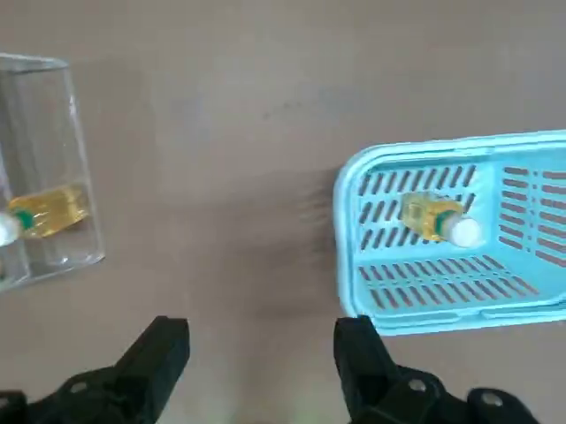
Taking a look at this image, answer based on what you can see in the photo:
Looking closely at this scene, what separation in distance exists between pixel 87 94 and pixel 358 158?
42.7cm

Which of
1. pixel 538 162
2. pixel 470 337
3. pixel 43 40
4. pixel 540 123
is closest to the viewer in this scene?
pixel 538 162

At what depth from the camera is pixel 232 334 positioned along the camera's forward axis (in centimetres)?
61.9

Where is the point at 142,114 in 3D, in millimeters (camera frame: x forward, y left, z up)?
(528, 222, 158)

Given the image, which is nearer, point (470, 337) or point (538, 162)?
point (538, 162)

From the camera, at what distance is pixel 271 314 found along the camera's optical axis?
613 mm

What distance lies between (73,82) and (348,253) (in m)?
0.48

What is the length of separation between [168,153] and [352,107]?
300mm

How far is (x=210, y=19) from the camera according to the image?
50.1cm

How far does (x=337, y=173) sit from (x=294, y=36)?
0.22 metres

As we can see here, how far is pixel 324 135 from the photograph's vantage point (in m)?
0.54

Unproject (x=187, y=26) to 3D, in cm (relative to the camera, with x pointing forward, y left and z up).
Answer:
(50.2, 14.5, 28.1)

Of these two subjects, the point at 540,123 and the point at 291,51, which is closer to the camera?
the point at 291,51

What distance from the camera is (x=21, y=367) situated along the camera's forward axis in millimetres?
622

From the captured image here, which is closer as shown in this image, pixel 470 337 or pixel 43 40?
pixel 43 40

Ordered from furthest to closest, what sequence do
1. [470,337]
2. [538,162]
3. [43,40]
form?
[470,337] > [43,40] > [538,162]

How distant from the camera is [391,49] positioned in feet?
1.70

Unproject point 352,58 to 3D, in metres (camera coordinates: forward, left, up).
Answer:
(0.519, -0.102, 0.240)

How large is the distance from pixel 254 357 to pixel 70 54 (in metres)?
0.58

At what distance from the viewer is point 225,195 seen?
1.842 ft

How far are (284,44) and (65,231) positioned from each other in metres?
0.47

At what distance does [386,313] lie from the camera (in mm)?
440

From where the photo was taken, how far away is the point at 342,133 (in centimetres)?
54.4
